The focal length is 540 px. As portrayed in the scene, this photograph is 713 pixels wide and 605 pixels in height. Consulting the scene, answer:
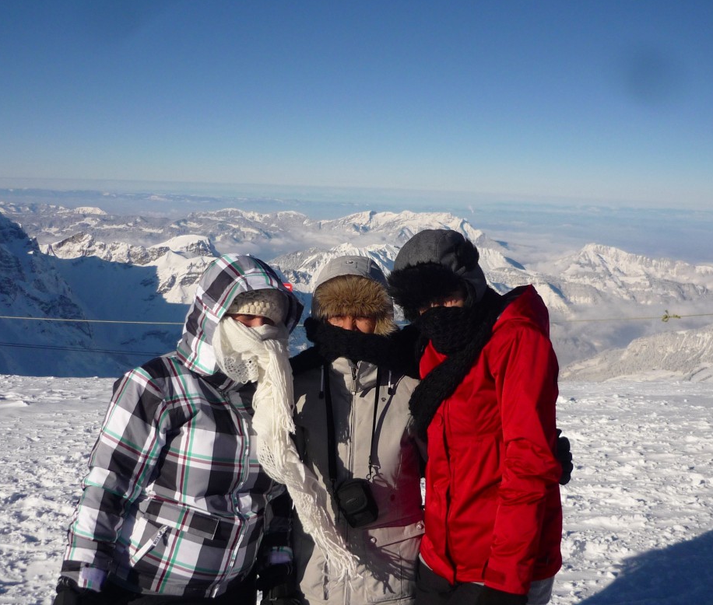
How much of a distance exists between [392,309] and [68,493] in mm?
5269

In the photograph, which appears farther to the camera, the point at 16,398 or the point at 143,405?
the point at 16,398

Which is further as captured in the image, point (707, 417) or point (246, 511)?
point (707, 417)

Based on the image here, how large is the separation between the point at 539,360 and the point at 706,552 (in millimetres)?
4412

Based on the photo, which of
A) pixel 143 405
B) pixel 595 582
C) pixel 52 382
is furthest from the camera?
pixel 52 382

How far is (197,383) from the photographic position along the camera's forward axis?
2214mm

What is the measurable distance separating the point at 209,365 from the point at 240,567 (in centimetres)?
91

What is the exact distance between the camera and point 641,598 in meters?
4.25

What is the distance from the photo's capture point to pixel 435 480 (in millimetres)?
2280

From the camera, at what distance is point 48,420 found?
8707mm

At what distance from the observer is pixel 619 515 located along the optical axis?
18.7ft

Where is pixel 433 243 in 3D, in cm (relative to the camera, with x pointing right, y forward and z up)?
(31, 216, 23)

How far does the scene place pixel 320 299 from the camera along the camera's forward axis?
2.35 metres

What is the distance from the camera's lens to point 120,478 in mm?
2136

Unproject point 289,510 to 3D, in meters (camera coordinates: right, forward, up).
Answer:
(-0.31, 2.51, -0.97)

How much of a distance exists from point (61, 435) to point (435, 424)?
744cm

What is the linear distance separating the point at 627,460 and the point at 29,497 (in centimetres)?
731

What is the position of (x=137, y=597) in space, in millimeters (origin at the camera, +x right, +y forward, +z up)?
(-915, 2247, -1233)

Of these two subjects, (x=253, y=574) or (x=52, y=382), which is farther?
(x=52, y=382)

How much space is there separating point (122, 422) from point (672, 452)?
778 centimetres

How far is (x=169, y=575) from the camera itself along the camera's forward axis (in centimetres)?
222

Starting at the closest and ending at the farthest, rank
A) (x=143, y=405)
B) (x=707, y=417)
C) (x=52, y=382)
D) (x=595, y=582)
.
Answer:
1. (x=143, y=405)
2. (x=595, y=582)
3. (x=707, y=417)
4. (x=52, y=382)

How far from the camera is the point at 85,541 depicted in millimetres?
2087
